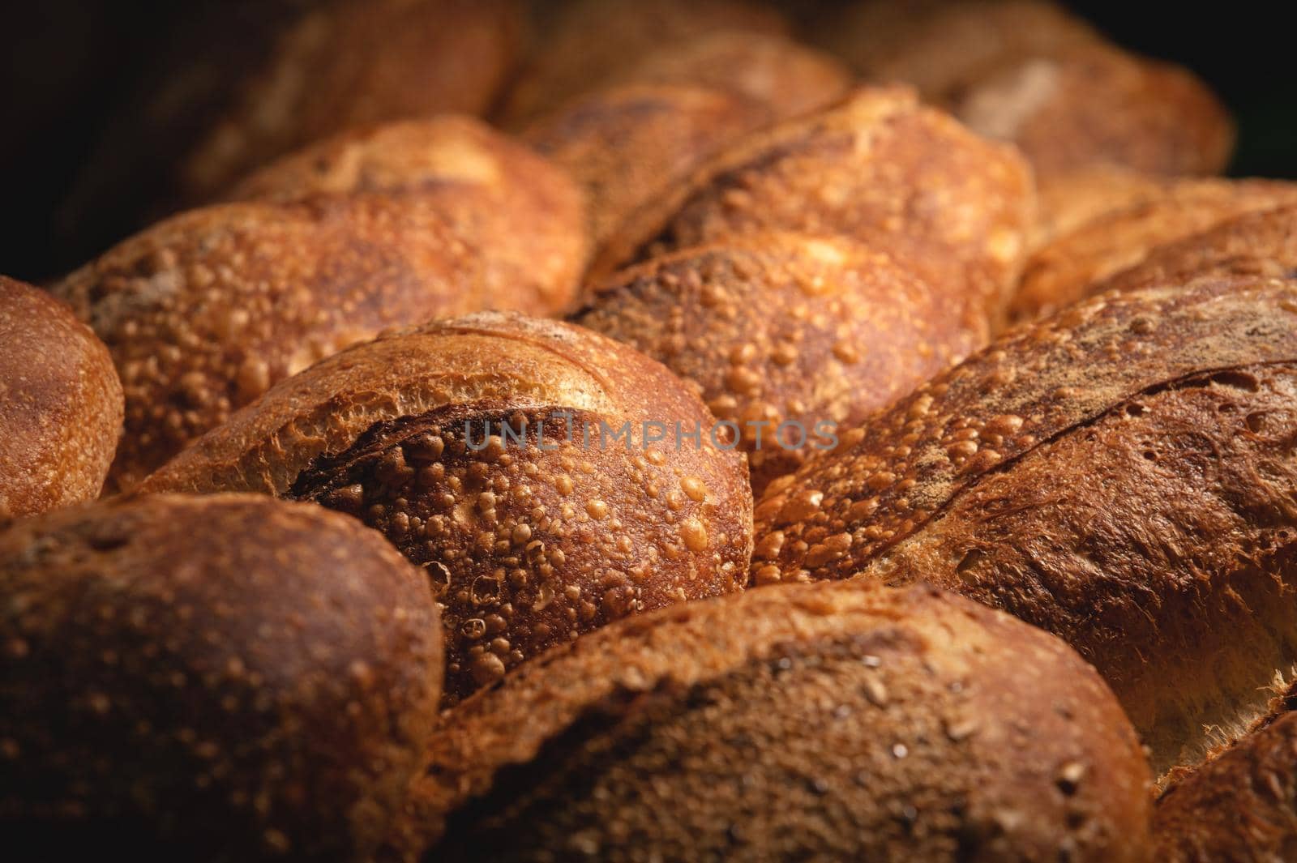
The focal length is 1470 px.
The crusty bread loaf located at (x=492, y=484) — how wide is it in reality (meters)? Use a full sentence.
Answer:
For the crusty bread loaf located at (x=492, y=484), the width is 0.090 meters.
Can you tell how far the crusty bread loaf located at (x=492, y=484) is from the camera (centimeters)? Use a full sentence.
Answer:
The crusty bread loaf located at (x=492, y=484) is at a depth of 34.2 centimeters.
